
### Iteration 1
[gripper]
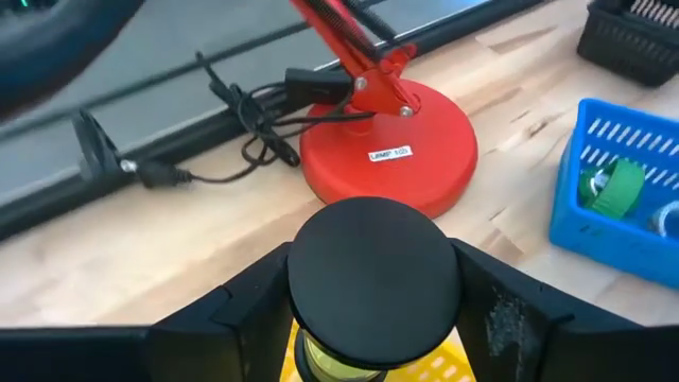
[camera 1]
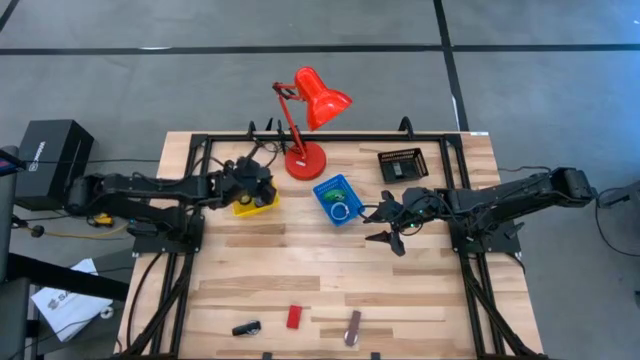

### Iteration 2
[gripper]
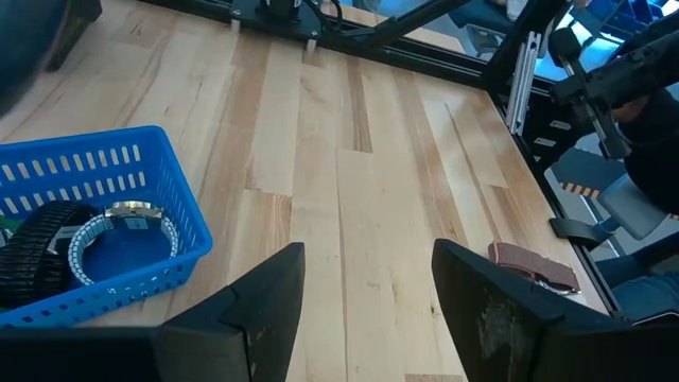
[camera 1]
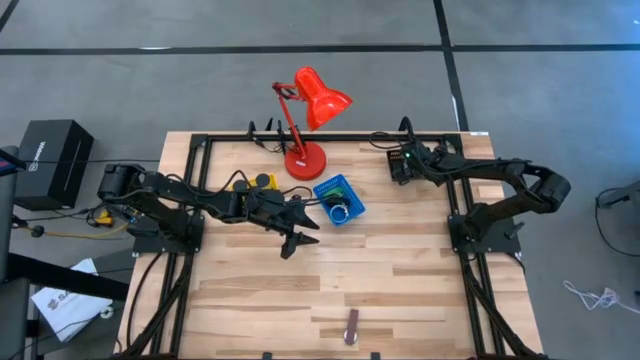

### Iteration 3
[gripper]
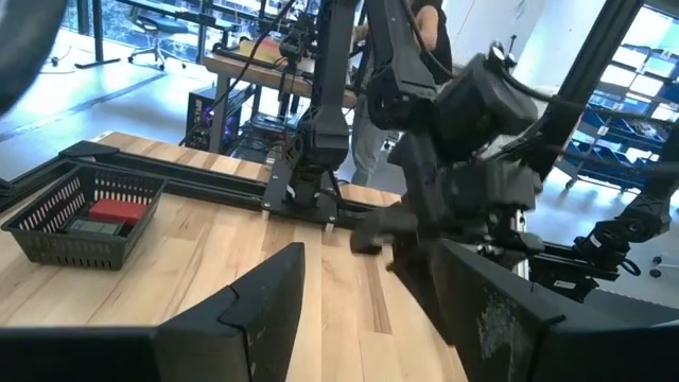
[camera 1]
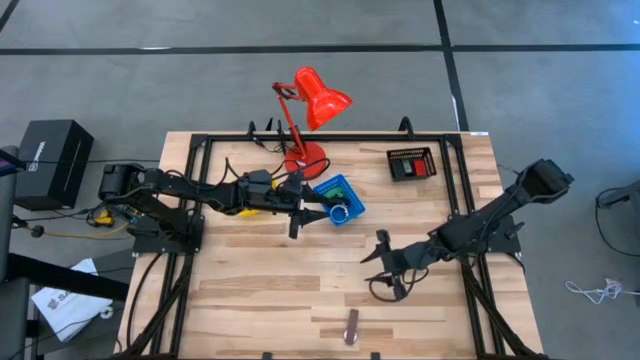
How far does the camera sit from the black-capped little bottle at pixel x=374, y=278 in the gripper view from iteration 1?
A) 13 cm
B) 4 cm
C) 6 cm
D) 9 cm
D)
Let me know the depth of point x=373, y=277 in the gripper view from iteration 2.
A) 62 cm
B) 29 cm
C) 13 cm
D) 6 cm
B)
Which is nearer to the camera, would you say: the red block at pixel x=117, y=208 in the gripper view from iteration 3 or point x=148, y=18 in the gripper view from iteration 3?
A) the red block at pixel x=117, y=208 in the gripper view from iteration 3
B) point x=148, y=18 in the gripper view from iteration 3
A)
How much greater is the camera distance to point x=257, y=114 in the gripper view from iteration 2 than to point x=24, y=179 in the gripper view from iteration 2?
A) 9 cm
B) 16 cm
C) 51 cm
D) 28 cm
B)
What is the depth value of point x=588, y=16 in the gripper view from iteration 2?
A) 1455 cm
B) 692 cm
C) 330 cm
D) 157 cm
C)
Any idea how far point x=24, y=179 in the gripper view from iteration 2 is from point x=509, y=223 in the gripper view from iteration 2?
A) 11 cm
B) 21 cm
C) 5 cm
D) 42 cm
D)
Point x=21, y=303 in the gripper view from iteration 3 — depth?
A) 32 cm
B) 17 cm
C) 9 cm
A)
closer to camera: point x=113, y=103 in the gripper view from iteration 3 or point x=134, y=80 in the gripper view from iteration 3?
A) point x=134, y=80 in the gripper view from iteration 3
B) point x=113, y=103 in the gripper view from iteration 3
B)
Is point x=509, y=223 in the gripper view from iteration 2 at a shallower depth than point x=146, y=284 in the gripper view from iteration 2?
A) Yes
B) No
B)
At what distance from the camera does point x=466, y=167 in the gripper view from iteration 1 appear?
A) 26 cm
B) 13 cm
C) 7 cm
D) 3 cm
A)
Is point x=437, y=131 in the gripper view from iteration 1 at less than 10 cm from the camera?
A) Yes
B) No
B)
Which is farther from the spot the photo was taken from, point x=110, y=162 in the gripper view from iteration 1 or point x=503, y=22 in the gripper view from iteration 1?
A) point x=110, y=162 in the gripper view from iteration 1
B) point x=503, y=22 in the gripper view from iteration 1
B)
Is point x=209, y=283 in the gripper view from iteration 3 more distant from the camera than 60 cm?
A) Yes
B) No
B)
